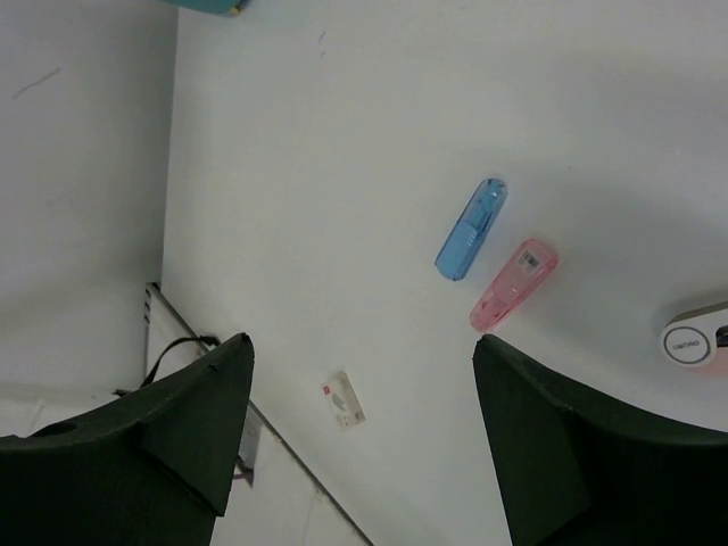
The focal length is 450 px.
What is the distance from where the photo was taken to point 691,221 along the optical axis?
0.25 m

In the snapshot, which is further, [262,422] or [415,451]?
[262,422]

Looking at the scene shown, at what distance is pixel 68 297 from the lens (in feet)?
2.65

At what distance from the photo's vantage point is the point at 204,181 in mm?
661

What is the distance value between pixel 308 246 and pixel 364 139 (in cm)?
14.1

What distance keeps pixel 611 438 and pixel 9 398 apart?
60.5 cm

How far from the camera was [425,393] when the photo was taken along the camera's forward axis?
1.337 feet

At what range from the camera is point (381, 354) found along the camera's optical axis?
44.2 centimetres

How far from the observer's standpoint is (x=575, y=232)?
0.30m

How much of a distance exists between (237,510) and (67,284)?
49.6cm

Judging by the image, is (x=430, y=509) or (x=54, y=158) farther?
(x=54, y=158)

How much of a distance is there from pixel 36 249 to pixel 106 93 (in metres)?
0.28

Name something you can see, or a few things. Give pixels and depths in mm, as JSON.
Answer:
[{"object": "pink tube", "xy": [696, 345], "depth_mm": 235}]

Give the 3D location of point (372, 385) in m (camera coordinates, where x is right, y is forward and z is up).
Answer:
(0.000, 0.456, -0.109)

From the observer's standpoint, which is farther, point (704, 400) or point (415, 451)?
point (415, 451)

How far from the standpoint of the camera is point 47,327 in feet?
2.64

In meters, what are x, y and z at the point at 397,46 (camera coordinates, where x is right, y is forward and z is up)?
(0.022, 0.381, 0.199)

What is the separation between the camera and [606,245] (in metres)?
0.28
